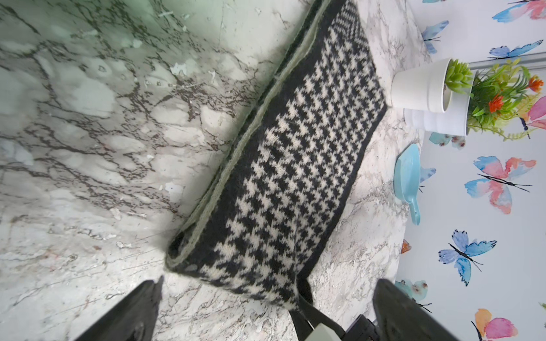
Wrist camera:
The scarf seen at [302, 155] or the spot at pixel [2, 251]: which one is farther away from the camera?
(A) the scarf seen at [302, 155]
(B) the spot at pixel [2, 251]
A
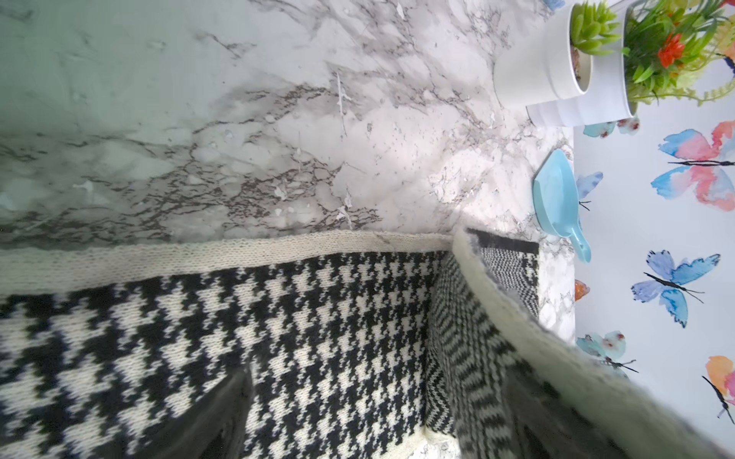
The houndstooth seen at [279, 317] or the spot at pixel [366, 356]: which one is farther away from the camera?
(A) the houndstooth seen at [279, 317]
(B) the spot at pixel [366, 356]
B
